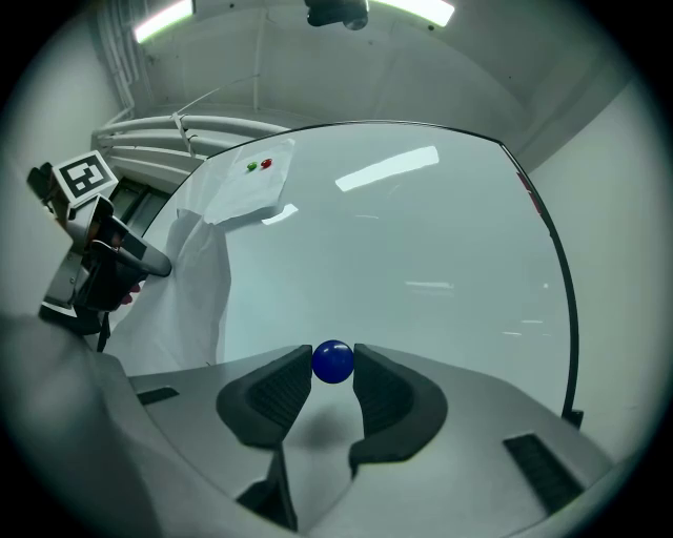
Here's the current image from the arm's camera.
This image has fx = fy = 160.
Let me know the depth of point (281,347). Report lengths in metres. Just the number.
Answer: 0.138
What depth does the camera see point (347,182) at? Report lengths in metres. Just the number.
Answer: 0.231
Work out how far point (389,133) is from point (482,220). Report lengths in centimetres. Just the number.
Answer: 29.6
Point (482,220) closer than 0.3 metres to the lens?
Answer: Yep
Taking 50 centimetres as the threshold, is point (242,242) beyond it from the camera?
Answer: Nope
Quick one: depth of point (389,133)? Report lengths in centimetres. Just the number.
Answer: 30.1
